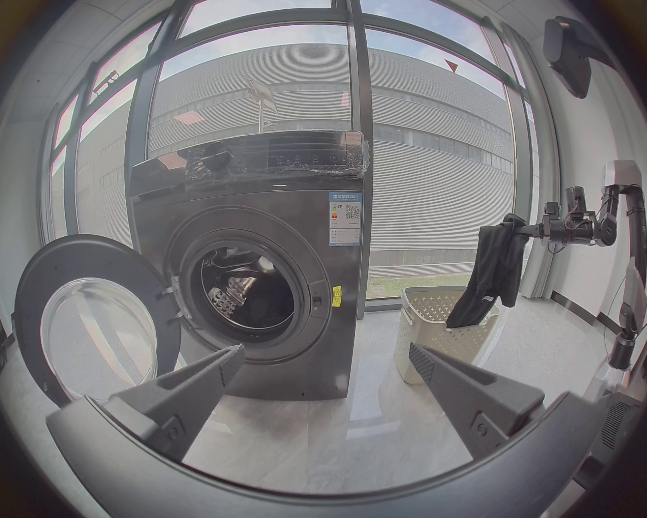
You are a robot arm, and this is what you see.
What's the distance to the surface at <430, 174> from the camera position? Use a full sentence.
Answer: By my estimate, the surface at <430, 174> is 911 mm from the camera.
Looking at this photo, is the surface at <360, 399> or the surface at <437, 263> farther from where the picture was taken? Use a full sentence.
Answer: Of the surface at <360, 399> and the surface at <437, 263>, the one with the larger depth is the surface at <437, 263>.
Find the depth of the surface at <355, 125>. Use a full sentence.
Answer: The camera is separated from the surface at <355, 125> by 783 mm.
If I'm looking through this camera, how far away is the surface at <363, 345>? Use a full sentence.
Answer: From where the picture was taken, the surface at <363, 345> is about 843 mm away.
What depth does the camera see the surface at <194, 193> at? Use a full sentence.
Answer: The z-distance from the camera to the surface at <194, 193> is 312 mm.
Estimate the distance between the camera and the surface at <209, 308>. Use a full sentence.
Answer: From the lens, the surface at <209, 308> is about 467 mm away.
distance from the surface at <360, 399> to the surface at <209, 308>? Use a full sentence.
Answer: The straight-line distance between the surface at <360, 399> and the surface at <209, 308> is 634 mm.
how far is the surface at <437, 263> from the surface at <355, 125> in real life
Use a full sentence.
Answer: Measured point to point, the surface at <355, 125> and the surface at <437, 263> are 1047 mm apart.
